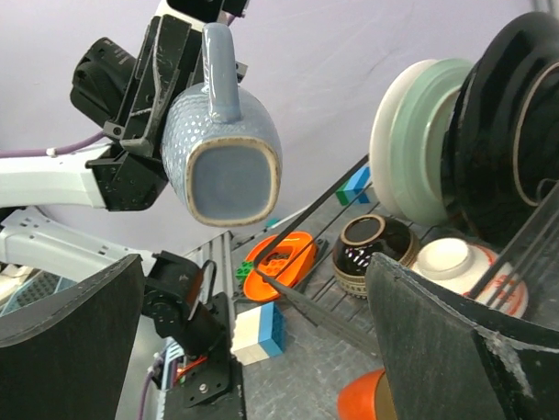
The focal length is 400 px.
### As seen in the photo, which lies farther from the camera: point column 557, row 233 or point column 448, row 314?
Point column 557, row 233.

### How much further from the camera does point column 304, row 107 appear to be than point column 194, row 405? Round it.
0.28m.

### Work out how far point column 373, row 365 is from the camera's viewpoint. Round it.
0.42m.

